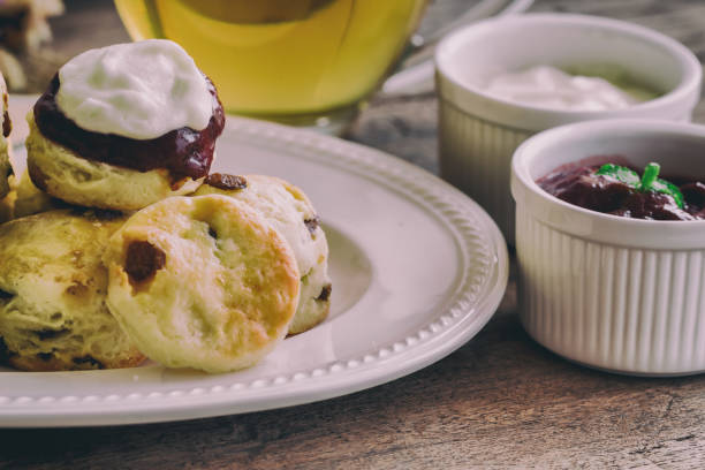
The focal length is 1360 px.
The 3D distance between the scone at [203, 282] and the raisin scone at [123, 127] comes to five centimetres.
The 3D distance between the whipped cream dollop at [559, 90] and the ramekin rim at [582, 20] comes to four centimetres.
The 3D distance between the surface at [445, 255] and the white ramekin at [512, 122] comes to six centimetres.
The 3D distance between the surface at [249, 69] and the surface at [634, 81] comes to fourteen centimetres.
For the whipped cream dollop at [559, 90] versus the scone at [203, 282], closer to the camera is the scone.
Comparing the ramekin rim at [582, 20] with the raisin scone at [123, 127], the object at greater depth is the ramekin rim.
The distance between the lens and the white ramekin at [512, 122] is forty-four centimetres.
